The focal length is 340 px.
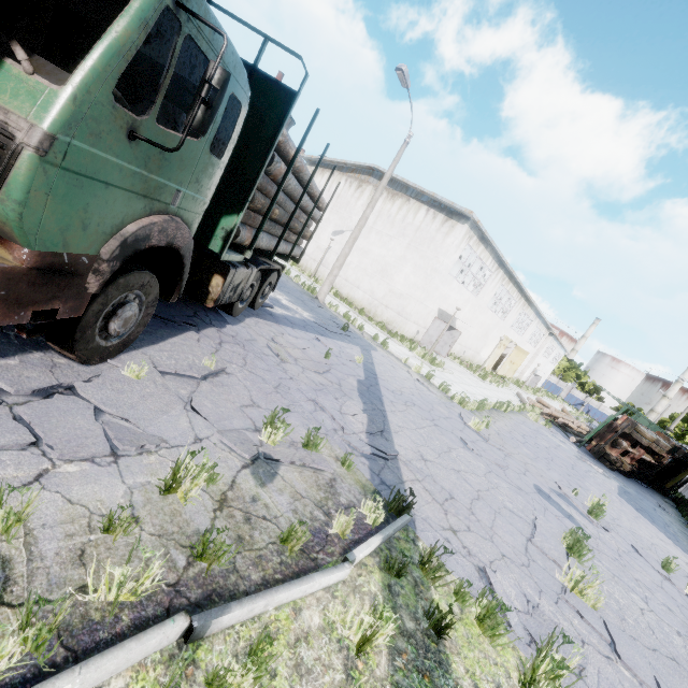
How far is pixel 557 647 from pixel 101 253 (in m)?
5.69

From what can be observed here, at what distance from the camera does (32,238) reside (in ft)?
7.82

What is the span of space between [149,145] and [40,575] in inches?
125

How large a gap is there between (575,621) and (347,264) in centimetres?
2207

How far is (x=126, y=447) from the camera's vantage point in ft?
10.2

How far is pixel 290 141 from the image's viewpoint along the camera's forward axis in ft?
17.0

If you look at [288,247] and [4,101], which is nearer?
[4,101]

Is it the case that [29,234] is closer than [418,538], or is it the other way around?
[29,234]

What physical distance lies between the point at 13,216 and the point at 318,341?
330 inches

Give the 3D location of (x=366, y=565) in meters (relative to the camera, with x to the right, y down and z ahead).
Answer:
(0.22, 2.23, 3.45)

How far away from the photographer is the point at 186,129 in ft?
8.64

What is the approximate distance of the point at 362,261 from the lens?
23547mm

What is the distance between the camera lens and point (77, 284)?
299 cm

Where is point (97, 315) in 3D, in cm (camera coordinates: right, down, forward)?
(-256, -30, 357)

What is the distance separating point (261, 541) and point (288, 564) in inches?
12.2

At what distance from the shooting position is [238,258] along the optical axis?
18.3 ft

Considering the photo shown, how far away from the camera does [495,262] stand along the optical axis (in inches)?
957

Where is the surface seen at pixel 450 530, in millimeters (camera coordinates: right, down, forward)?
(1512, 2637, 4863)

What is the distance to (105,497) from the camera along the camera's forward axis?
2.68 metres

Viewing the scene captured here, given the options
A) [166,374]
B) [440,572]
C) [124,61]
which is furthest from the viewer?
[166,374]

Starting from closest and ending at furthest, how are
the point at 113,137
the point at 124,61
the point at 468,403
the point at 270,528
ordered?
the point at 124,61, the point at 113,137, the point at 270,528, the point at 468,403

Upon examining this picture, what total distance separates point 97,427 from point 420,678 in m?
3.47
